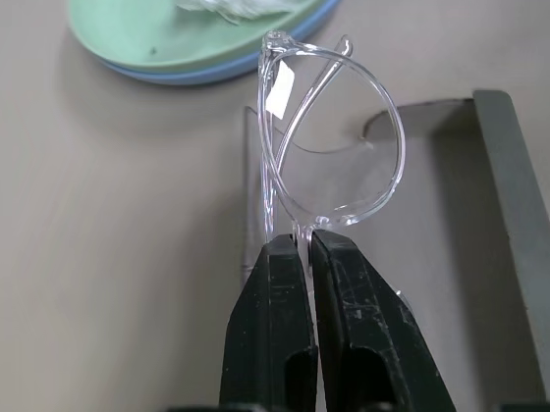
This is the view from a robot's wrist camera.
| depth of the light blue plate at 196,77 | 20 cm. |
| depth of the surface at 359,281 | 7 cm. |
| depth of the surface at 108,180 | 21 cm. |
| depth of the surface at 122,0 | 24 cm. |
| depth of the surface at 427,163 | 16 cm. |
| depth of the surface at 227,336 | 6 cm. |
